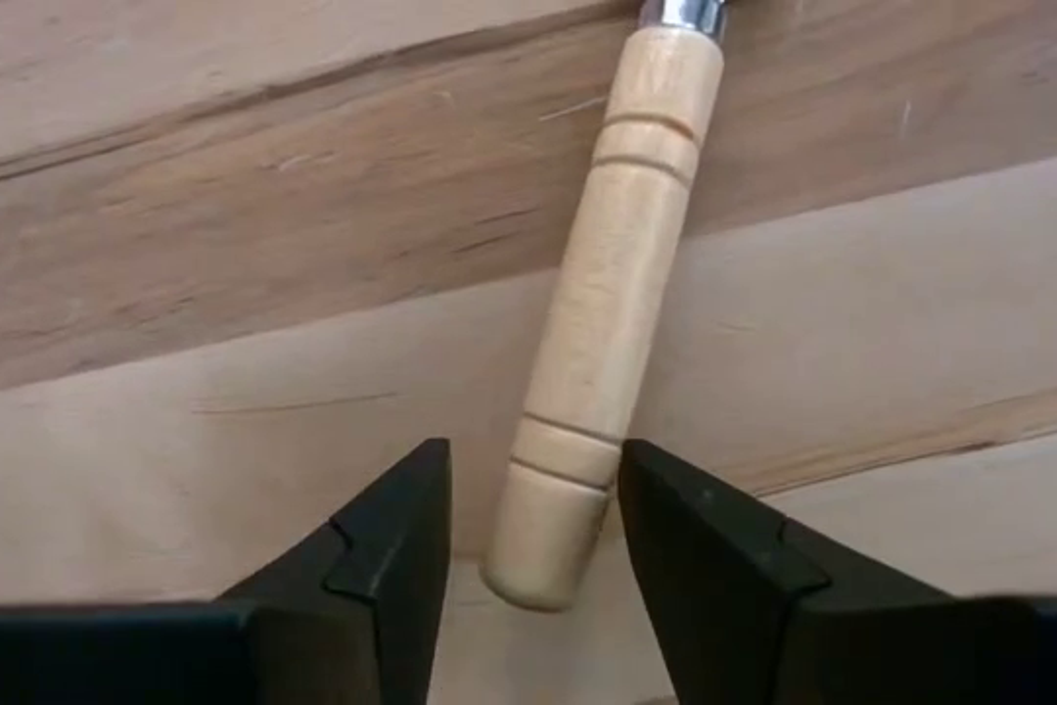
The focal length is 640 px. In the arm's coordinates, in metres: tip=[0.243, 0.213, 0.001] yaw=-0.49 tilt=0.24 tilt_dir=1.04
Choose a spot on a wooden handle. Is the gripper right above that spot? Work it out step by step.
Wooden handle: at (633, 208)
Where the gripper would land: (548, 462)
Offset right in the picture ≈ 0.012 m
Offset up in the picture ≈ 0.043 m
Picture right, in the arm's axes = (cos(yaw), sin(yaw)) = (cos(-0.49), sin(-0.49)) = (0.882, -0.471)
Picture up, in the arm's axes = (-sin(yaw), cos(yaw)) = (0.471, 0.882)
Move = offset right * picture right + offset up * picture up = 0.012 * (0.882, -0.471) + 0.043 * (0.471, 0.882) = (0.031, 0.032) m
Target = tip + move = (0.243, 0.213) + (0.031, 0.032) = (0.274, 0.245) m
Distance to move = sqrt(0.031^2 + 0.032^2) = 0.045 m
Lined up (within 0.02 m)? 0.045 >= 0.02, so no
